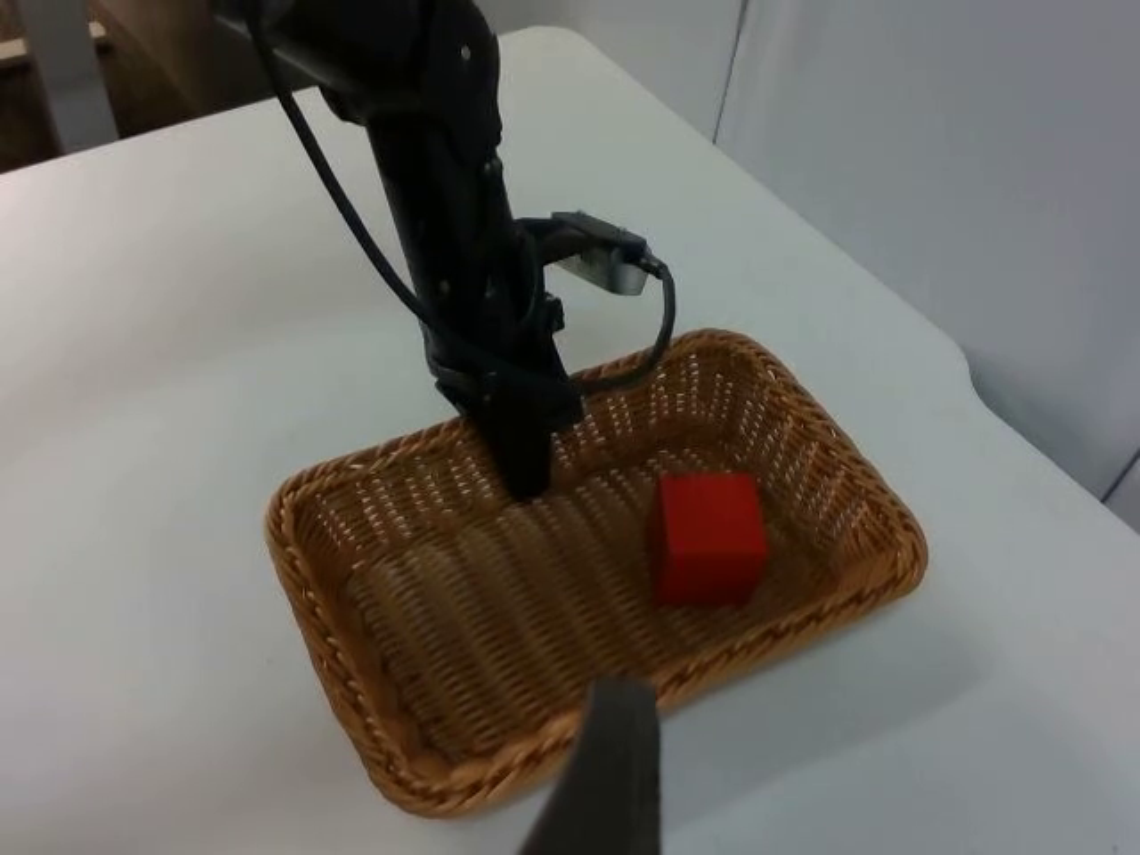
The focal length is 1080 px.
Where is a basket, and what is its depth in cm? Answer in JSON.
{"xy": [460, 610], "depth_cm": 57.2}
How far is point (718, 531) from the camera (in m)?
0.550
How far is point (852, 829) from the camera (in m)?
0.527
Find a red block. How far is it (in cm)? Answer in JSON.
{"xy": [706, 521], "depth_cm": 55.4}
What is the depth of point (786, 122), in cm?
82.9
